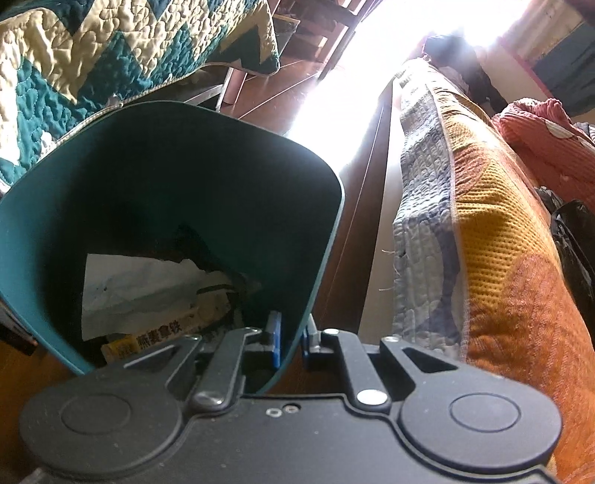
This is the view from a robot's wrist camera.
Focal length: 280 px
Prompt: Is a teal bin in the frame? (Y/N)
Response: Y

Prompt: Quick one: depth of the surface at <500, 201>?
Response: approx. 19.2 cm

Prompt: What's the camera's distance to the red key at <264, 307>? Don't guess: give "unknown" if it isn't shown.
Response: unknown

